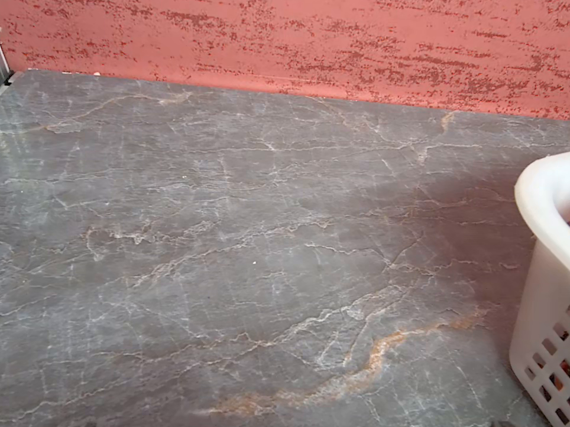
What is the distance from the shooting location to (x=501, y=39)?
0.412 m

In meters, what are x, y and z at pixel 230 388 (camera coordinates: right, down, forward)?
(-0.027, 0.082, 0.198)

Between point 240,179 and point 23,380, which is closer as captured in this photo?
point 23,380

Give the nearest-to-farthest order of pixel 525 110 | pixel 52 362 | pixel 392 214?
pixel 52 362
pixel 392 214
pixel 525 110

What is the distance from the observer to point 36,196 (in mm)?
278

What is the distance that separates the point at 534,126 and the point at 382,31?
0.609 ft

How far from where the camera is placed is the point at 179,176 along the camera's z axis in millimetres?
307

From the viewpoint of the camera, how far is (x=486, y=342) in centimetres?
23.1

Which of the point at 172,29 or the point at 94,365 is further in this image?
the point at 172,29

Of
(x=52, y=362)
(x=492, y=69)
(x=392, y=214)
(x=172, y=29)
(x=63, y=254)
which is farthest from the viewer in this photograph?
(x=492, y=69)

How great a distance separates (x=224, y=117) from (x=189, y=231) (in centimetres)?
13.9

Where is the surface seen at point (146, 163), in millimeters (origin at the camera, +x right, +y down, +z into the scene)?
(-108, -36, 314)

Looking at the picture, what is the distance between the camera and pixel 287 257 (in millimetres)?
261

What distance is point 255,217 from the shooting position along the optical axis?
0.930 feet

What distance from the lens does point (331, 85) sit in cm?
44.5

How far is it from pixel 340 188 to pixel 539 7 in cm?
27.9

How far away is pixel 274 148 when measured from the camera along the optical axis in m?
0.344

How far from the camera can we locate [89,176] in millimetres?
297

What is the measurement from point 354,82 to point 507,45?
0.525 feet

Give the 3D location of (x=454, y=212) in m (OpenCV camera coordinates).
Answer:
(0.132, -0.001, 0.310)

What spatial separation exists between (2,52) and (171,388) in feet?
1.292

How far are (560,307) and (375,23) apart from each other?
1.060 ft

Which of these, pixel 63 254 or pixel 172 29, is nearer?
pixel 63 254
